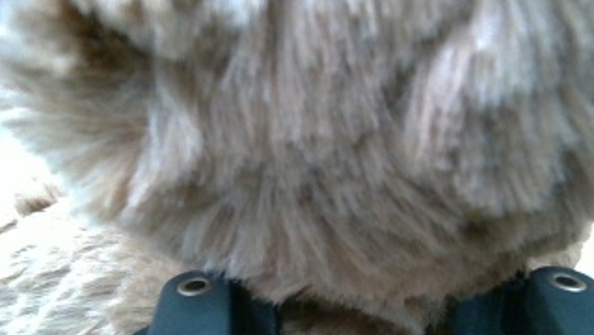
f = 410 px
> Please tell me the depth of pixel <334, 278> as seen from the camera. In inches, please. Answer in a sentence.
The camera is separated from pixel <334, 278> by 2.6 inches.
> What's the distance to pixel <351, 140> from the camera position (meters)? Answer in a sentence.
The distance from the camera to pixel <351, 140> is 0.051 meters.
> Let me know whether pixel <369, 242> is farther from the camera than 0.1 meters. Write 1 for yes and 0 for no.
0
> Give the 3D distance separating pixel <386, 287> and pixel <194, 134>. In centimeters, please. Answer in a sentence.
The 3D distance between pixel <386, 287> and pixel <194, 134> comes to 3.9 centimeters.
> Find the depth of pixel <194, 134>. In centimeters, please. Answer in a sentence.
The distance from the camera to pixel <194, 134> is 5.3 centimeters.
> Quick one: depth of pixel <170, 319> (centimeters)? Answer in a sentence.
From where the picture was taken, pixel <170, 319> is about 6.1 centimeters away.
